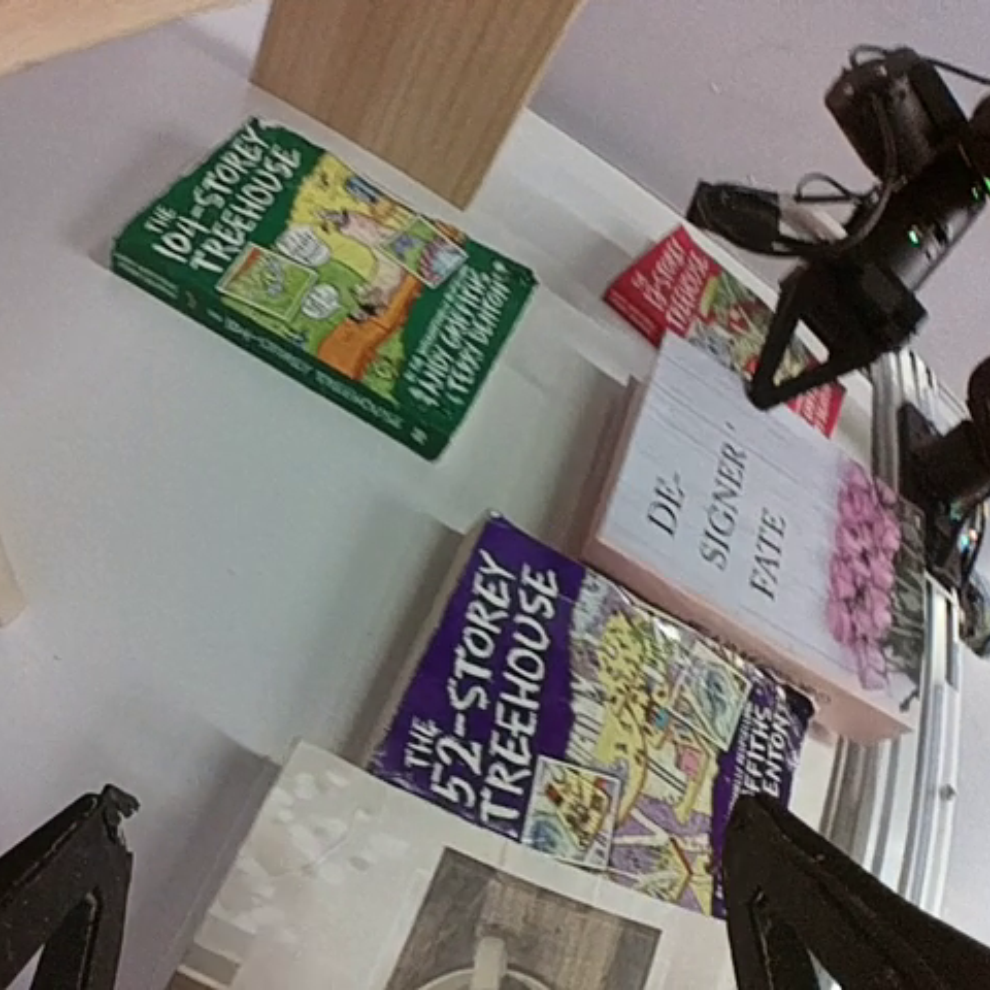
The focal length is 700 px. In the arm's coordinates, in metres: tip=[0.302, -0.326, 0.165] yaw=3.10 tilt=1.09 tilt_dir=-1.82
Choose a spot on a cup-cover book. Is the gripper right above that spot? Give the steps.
Cup-cover book: pixel (349, 877)
Where the gripper would land: (283, 875)
Error right in the image ~ 0.020 m
Error up in the image ~ 0.001 m
Image right, in the arm's axes = (cos(yaw), sin(yaw)) = (cos(3.10), sin(3.10)) = (-0.999, 0.042)
Image up, in the arm's axes = (-sin(yaw), cos(yaw)) = (-0.042, -0.999)
Move = error right * image right + error up * image up = 0.020 * (-0.999, 0.042) + 0.001 * (-0.042, -0.999) = (-0.020, 0.000) m
Goal = tip + move = (0.302, -0.326) + (-0.020, 0.000) = (0.282, -0.326) m
Length of the move = sqrt((-0.020)**2 + 0.000**2) = 0.02000 m
Lined up (within 0.02 m)? 0.02000 >= 0.02, so no
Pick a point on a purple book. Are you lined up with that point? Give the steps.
Purple book: pixel (595, 704)
Where the gripper would land: (283, 875)
Error right in the image ~ 0.126 m
Error up in the image ~ 0.074 m
Image right, in the arm's axes = (cos(yaw), sin(yaw)) = (cos(3.10), sin(3.10)) = (-0.999, 0.042)
Image up, in the arm's axes = (-sin(yaw), cos(yaw)) = (-0.042, -0.999)
Move = error right * image right + error up * image up = 0.126 * (-0.999, 0.042) + 0.074 * (-0.042, -0.999) = (-0.129, -0.069) m
Goal = tip + move = (0.302, -0.326) + (-0.129, -0.069) = (0.173, -0.395) m
Length of the move = sqrt((-0.129)**2 + (-0.069)**2) = 0.146 m
Lined up (within 0.02 m)? 0.146 >= 0.02, so no
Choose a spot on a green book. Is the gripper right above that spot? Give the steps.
Green book: pixel (328, 279)
Where the gripper would land: (283, 875)
Error right in the image ~ -0.006 m, ignoring height (the point only appears right of the landing spot because of the viewpoint)
Error up in the image ~ 0.271 m
Image right, in the arm's axes = (cos(yaw), sin(yaw)) = (cos(3.10), sin(3.10)) = (-0.999, 0.042)
Image up, in the arm's axes = (-sin(yaw), cos(yaw)) = (-0.042, -0.999)
Move = error right * image right + error up * image up = -0.006 * (-0.999, 0.042) + 0.271 * (-0.042, -0.999) = (-0.005, -0.271) m
Goal = tip + move = (0.302, -0.326) + (-0.005, -0.271) = (0.297, -0.597) m
Length of the move = sqrt((-0.005)**2 + (-0.271)**2) = 0.271 m
Lined up (within 0.02 m)? 0.271 >= 0.02, so no
